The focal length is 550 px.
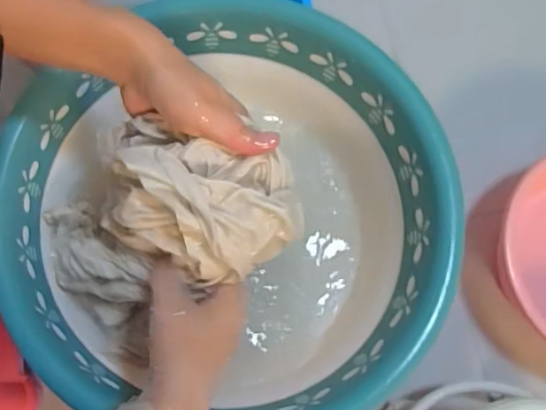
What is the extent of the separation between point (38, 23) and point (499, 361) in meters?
0.780

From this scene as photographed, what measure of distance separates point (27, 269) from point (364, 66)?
33.0 centimetres

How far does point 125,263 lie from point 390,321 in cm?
22.0

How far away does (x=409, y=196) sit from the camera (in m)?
0.490

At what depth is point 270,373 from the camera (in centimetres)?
49.6

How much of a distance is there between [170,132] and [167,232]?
70 millimetres

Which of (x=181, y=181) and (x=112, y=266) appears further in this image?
(x=112, y=266)

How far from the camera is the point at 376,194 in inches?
22.00

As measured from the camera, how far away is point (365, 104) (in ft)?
1.669

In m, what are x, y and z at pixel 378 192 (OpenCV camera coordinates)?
(0.101, -0.012, 0.559)

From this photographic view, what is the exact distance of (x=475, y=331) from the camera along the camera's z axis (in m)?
0.846

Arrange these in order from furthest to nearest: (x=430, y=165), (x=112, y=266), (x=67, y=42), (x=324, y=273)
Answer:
(x=324, y=273) → (x=430, y=165) → (x=112, y=266) → (x=67, y=42)

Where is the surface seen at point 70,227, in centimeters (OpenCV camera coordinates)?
(-18.3, 2.0, 47.6)

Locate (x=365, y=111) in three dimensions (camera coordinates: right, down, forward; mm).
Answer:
(81, -84, 513)

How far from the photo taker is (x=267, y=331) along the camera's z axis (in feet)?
1.694

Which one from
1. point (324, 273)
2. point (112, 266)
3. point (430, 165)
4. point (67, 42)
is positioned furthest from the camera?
point (324, 273)

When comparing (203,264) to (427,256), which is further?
(427,256)

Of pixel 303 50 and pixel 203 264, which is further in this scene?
pixel 303 50

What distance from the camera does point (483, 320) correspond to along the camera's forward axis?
83.8 centimetres

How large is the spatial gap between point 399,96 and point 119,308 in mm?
304

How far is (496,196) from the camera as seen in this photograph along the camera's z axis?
88.9 centimetres

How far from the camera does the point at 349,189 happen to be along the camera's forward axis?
562 millimetres

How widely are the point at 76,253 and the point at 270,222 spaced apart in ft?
0.535
